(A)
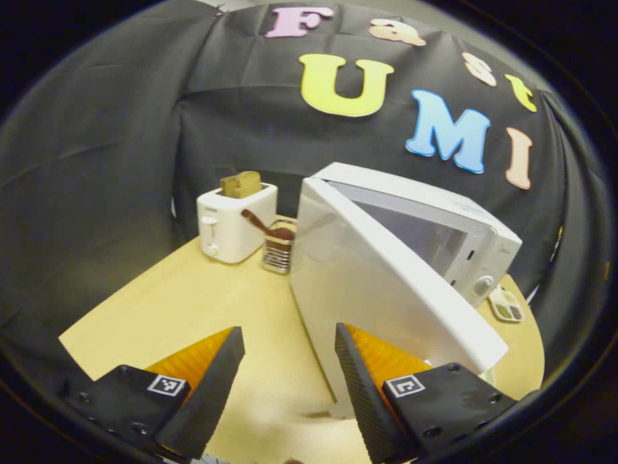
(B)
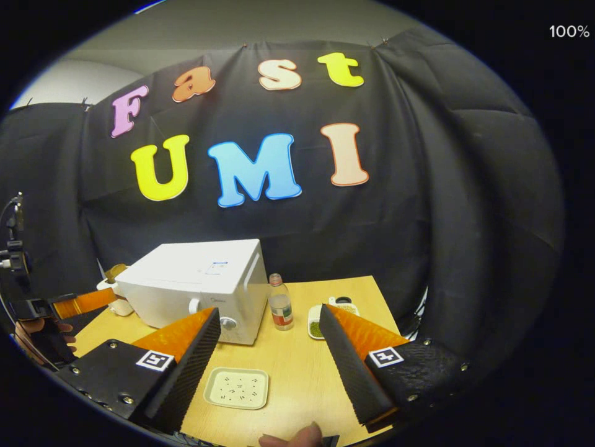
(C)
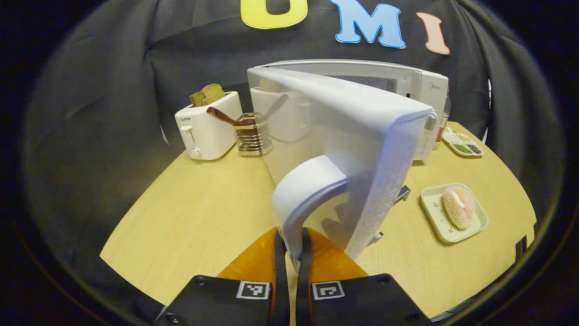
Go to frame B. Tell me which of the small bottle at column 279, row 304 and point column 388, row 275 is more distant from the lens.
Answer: point column 388, row 275
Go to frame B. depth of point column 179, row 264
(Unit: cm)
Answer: roughly 46.5 cm
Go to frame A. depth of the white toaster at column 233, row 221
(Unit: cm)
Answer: roughly 45.9 cm
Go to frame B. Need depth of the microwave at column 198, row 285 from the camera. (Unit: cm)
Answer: roughly 37.1 cm
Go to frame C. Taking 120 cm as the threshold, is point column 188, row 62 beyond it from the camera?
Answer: nope
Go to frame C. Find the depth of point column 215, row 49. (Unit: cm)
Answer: roughly 63.1 cm
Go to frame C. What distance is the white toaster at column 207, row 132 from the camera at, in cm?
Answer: roughly 45.9 cm
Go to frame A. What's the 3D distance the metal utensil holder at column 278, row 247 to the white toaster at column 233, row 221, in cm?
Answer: roughly 12.3 cm
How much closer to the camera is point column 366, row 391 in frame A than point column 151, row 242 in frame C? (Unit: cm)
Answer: 19.0 cm
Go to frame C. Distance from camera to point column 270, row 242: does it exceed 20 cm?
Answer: nope
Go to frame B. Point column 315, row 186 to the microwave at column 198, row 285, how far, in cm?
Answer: roughly 58.6 cm
